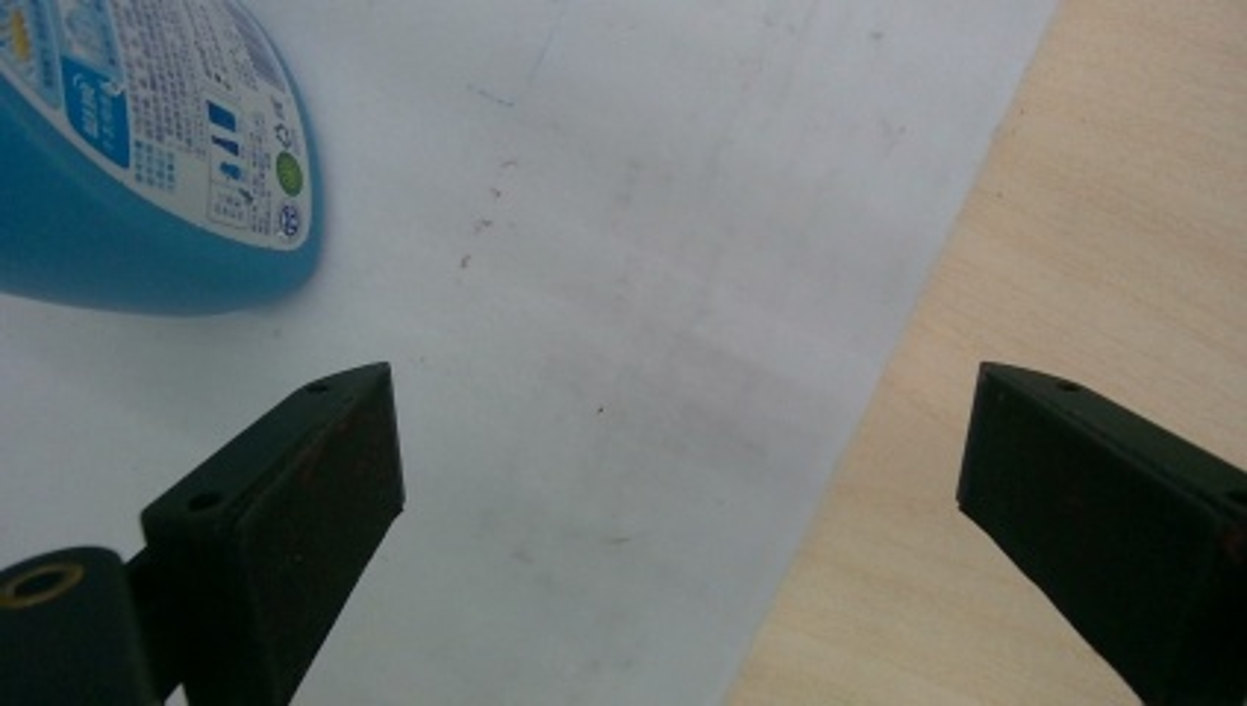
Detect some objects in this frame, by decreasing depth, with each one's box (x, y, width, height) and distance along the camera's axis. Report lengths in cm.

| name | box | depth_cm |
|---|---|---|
| white paper sheet | [0, 0, 1053, 706] | 17.7 |
| blue plastic bottle | [0, 0, 321, 315] | 11.7 |

